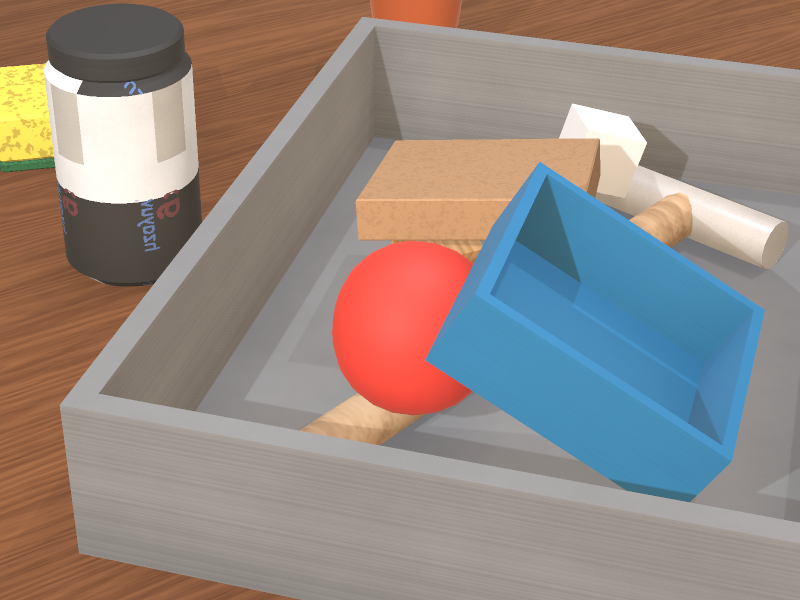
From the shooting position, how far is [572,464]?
2.235 feet

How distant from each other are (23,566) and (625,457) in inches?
9.63

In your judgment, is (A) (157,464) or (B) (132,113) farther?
(B) (132,113)

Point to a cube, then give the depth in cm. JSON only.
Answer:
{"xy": [613, 145], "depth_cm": 81.6}

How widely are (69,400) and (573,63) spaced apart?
15.97 inches

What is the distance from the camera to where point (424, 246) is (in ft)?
2.125

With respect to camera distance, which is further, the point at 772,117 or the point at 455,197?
the point at 772,117

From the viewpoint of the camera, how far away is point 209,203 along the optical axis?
0.879 meters

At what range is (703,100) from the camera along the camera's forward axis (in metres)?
0.875

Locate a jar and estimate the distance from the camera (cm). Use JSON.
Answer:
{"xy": [123, 140], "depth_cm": 75.2}

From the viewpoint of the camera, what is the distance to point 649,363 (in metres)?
0.657

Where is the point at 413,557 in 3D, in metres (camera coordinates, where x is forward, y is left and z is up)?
(0.584, -0.005, -0.097)

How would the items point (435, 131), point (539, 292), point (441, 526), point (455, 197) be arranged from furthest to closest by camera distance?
point (435, 131) > point (455, 197) > point (539, 292) > point (441, 526)

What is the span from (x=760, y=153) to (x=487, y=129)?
0.159 metres

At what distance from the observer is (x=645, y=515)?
544mm

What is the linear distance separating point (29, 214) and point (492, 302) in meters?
0.382

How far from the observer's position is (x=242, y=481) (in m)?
0.588

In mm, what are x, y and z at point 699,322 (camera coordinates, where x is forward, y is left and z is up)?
(665, -128, -10)

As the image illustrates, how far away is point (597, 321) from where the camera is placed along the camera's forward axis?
66.0 centimetres
